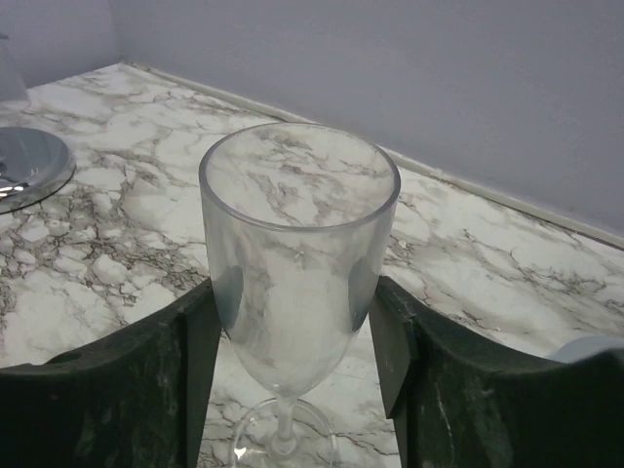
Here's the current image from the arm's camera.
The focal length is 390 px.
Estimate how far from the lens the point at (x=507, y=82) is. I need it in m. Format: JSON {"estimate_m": 0.437}
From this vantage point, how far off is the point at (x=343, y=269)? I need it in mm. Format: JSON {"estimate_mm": 97}
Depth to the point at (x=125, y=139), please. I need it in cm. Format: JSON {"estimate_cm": 49.0}
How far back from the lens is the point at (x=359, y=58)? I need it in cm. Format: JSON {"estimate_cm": 50.6}
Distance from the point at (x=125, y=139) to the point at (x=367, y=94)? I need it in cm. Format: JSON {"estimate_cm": 32.6}
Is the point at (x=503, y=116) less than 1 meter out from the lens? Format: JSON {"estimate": true}
